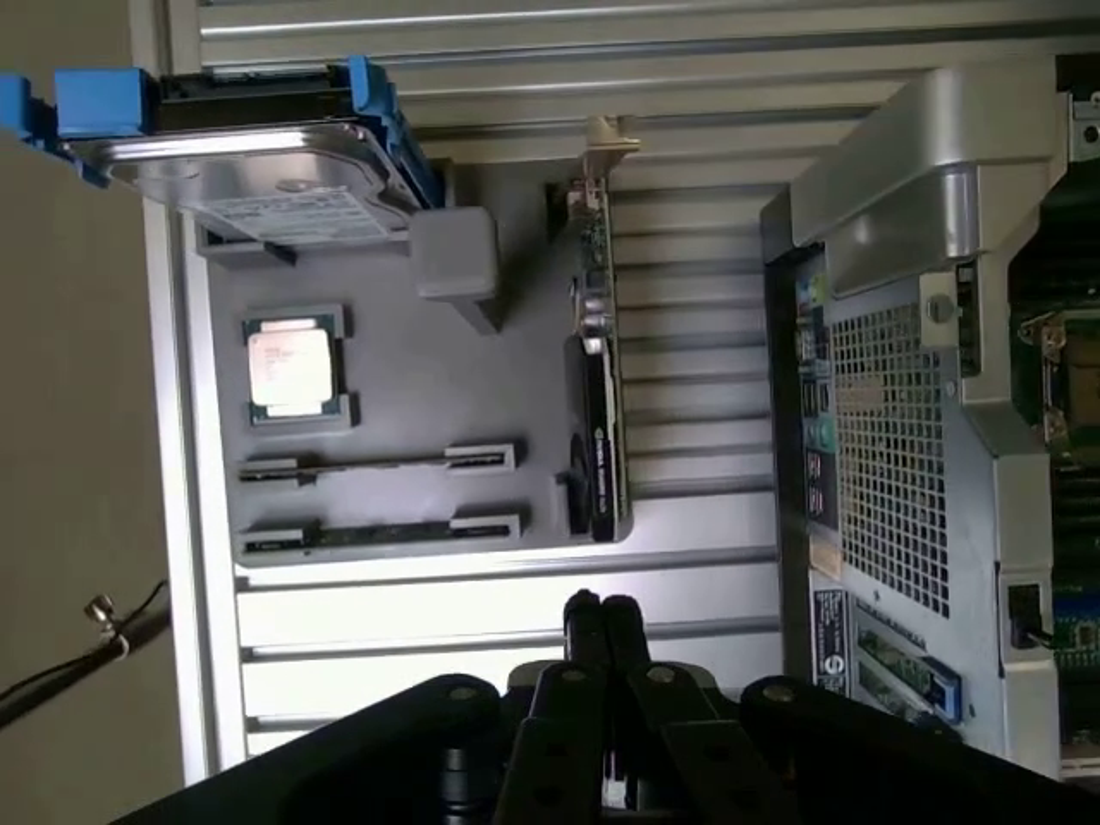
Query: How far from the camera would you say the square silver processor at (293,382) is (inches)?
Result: about 13.6 in
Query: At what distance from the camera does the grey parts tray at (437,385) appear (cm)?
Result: about 35.8 cm
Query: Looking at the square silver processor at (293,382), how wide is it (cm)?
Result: about 4.3 cm
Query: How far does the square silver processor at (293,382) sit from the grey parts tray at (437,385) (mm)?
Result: about 73 mm
